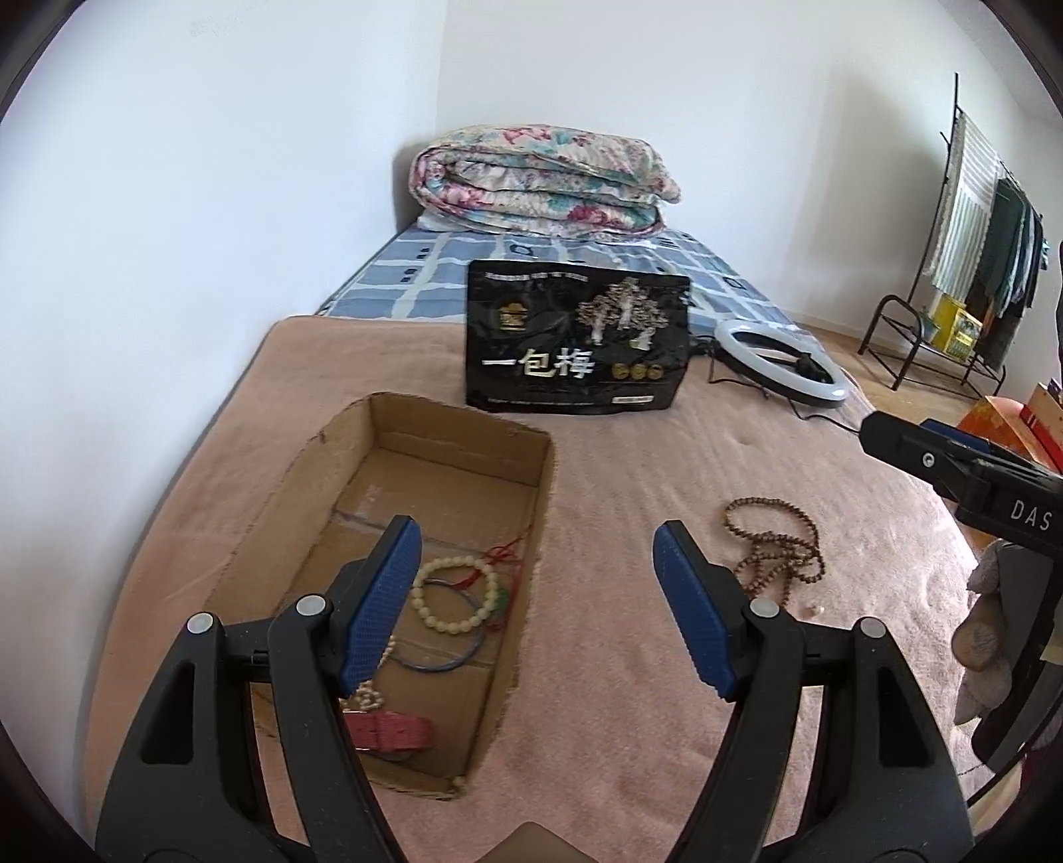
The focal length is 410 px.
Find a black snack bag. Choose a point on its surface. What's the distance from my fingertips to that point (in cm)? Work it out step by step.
Where the fingertips would meet: at (533, 525), depth ≈ 13.1 cm
Black snack bag: at (555, 336), depth ≈ 40.0 cm
Forward = object depth - fingertip depth = 40.0 - 13.1 = 26.9 cm
Right of the fingertips ≈ 2.2 cm
Down from the fingertips ≈ -11.6 cm
Total distance = √(forward² + right² + down²) = √(26.9² + 2.2² + (-11.6)²) = 29.4 cm
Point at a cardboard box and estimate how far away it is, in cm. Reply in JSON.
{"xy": [474, 477], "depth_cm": 34.2}
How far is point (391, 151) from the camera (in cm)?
83.6
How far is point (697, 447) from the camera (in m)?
0.412
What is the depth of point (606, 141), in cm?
90.2
